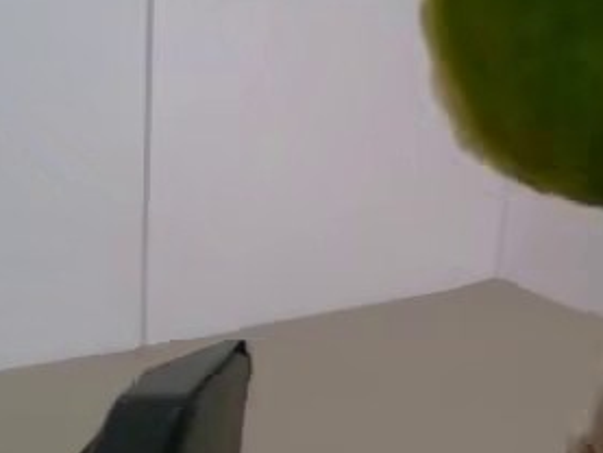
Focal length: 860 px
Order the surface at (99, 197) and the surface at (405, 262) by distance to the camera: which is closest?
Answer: surface at (99, 197)
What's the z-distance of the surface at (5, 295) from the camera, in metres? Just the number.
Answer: 0.535
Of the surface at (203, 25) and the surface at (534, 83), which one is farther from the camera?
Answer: surface at (203, 25)
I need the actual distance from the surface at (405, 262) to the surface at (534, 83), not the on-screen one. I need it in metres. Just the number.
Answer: 0.709
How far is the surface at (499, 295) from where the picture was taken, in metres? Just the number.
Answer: 0.834
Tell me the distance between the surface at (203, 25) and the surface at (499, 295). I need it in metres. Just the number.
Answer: 0.408
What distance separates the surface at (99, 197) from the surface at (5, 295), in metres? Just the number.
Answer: 0.084
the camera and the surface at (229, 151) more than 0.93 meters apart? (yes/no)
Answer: No
